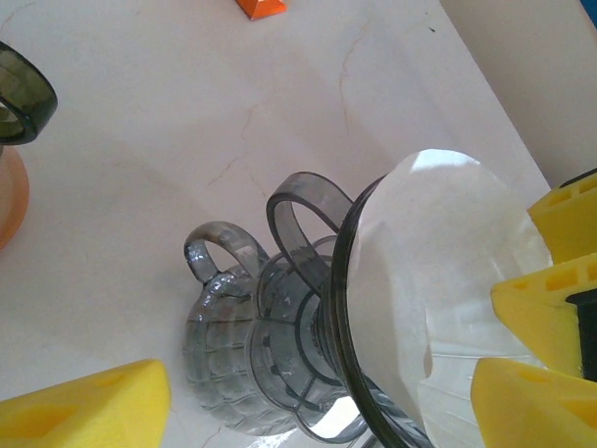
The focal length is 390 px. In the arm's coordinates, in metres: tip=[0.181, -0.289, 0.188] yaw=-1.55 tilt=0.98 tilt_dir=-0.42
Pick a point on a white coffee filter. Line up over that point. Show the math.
White coffee filter: at (440, 255)
Going straight down, the gripper lands at: (168, 391)
Error right in the picture ≈ 0.061 m
Error up in the picture ≈ 0.046 m
Picture right, in the arm's axes = (cos(yaw), sin(yaw)) = (cos(-1.55), sin(-1.55)) = (0.021, -1.000)
Picture up, in the arm's axes = (-sin(yaw), cos(yaw)) = (1.000, 0.021)
Move = error right × picture right + error up × picture up = 0.061 × (0.021, -1.000) + 0.046 × (1.000, 0.021) = (0.047, -0.060) m
Goal = tip + move = (0.181, -0.289) + (0.047, -0.060) = (0.228, -0.349) m
Distance to move = √(0.047² + (-0.060)²) = 0.076 m
Already lined up (within 0.02 m)? 0.076 ≥ 0.02, so no
